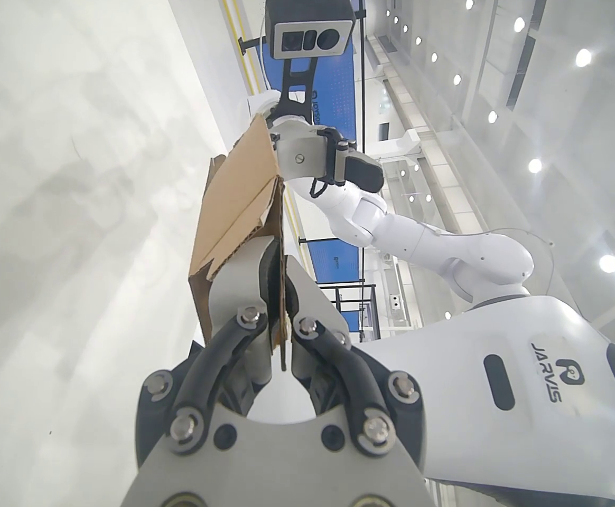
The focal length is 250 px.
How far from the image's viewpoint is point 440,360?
395mm

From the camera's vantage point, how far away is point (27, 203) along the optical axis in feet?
0.578

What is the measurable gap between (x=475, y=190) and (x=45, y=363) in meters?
5.868

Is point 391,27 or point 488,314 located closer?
point 488,314

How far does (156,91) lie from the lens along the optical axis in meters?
0.347

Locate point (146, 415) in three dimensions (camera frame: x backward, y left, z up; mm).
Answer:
(-60, 43, -43)

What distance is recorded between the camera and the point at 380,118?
6081 millimetres

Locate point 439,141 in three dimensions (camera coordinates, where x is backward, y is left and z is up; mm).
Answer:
(-5460, -2744, 2323)

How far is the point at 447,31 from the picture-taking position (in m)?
4.644

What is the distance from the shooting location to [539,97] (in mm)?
3367

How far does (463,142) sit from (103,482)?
612.0cm

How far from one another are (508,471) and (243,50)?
3231 millimetres

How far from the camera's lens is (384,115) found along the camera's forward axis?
6.059m

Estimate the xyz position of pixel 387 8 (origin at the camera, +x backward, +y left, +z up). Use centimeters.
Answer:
(-561.3, -182.0, 551.6)

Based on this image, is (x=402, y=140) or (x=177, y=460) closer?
(x=177, y=460)

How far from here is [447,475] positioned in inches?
13.36

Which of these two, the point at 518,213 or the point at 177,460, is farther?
the point at 518,213

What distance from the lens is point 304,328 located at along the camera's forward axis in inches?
3.40

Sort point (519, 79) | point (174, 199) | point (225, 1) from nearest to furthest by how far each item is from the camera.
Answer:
point (174, 199) < point (225, 1) < point (519, 79)

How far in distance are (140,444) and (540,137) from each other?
4956mm

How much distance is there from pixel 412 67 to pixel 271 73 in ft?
15.575

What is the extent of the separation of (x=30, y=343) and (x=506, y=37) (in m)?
5.593

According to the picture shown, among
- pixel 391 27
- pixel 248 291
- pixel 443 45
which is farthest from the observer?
pixel 391 27
